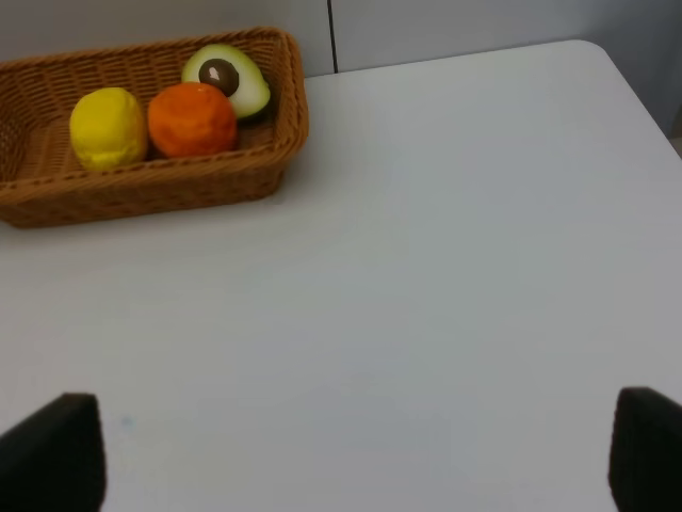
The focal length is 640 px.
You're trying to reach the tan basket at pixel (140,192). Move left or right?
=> left
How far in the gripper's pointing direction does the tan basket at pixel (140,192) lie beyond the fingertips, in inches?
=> ~15.6 inches
